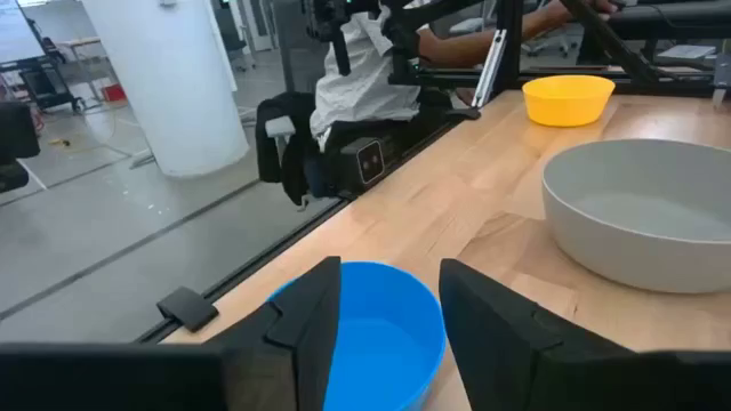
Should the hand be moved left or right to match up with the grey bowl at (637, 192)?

Right

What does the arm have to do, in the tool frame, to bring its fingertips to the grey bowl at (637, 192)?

Right by 250 millimetres, down by 53 millimetres, forward by 234 millimetres

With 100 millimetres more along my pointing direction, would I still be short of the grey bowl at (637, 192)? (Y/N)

Y

